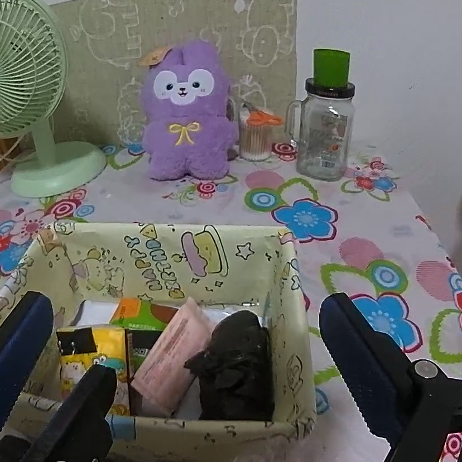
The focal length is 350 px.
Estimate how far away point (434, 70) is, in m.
0.484
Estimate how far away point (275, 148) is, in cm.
57.8
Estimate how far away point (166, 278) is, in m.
0.273
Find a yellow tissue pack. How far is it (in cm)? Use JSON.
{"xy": [94, 354], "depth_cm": 20.4}
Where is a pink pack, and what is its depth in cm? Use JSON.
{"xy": [172, 349], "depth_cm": 23.0}
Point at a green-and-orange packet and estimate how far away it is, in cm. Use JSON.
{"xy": [144, 312], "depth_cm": 26.5}
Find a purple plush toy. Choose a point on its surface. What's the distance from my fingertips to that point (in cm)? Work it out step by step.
Where the fingertips would meet: pixel (188, 295), depth ≈ 12.9 cm
Purple plush toy: pixel (188, 114), depth ≈ 47.8 cm
Ahead = object depth − fingertip depth = 47.8 − 12.9 = 34.9 cm
Right of the fingertips ≈ 0.4 cm
Down from the fingertips ≈ -15.8 cm
Distance = √(ahead² + right² + down²) = √(34.9² + 0.4² + (-15.8)²) = 38.3 cm
